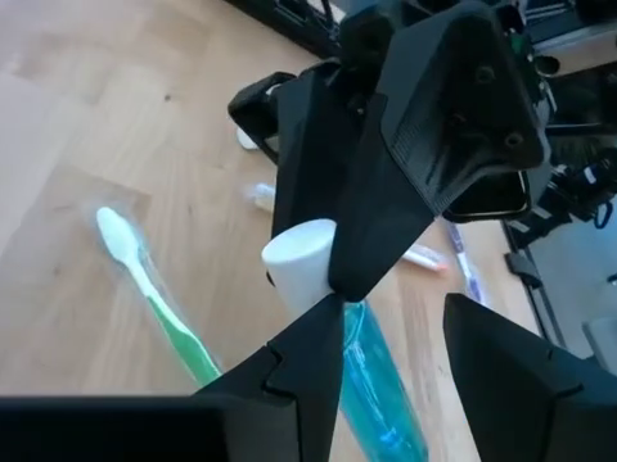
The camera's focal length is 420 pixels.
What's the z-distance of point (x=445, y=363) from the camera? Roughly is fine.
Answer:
roughly 294 millimetres
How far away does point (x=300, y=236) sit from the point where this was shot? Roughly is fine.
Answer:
roughly 114 millimetres
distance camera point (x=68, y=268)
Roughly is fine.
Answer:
roughly 205 millimetres
